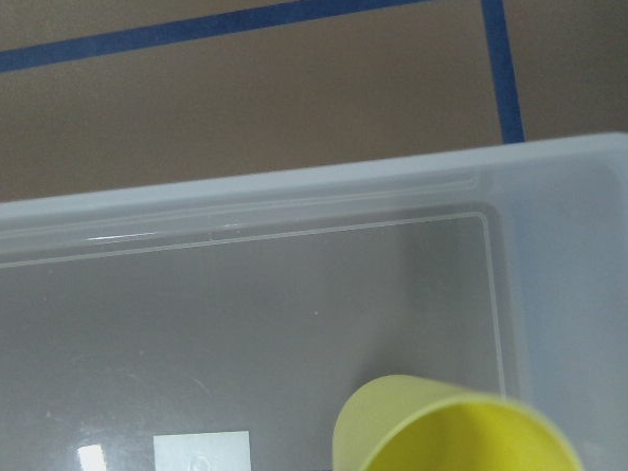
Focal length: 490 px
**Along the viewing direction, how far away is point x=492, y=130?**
roughly 22.8 cm

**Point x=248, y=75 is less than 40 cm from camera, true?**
yes

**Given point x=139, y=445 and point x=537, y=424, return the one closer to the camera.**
point x=537, y=424

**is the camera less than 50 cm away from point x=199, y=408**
yes

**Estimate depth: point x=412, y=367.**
roughly 22.8 cm

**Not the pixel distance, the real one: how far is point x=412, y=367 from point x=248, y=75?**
roughly 15.6 cm

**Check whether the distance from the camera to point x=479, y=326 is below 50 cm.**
yes

